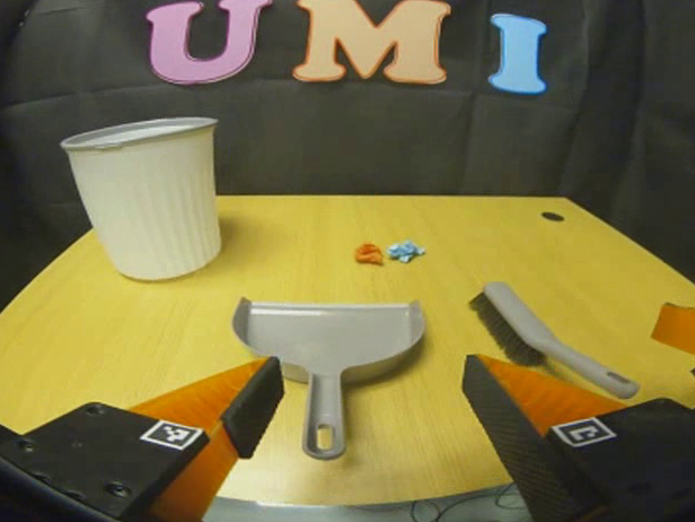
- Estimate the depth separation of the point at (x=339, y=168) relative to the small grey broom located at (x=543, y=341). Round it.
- 46 centimetres
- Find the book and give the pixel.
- no book in view
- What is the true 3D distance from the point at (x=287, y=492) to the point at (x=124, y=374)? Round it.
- 20 centimetres
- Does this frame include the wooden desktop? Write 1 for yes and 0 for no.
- 1
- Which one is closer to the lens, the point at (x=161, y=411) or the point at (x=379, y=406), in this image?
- the point at (x=161, y=411)
